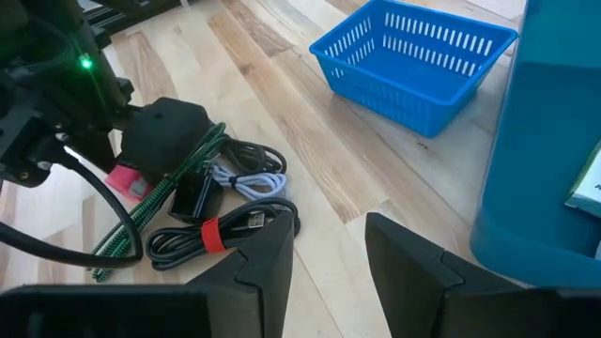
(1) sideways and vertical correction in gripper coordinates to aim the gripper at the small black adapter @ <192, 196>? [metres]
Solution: 0.10 m left; 0.06 m down.
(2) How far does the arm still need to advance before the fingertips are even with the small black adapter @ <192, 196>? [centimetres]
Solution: 14 cm.
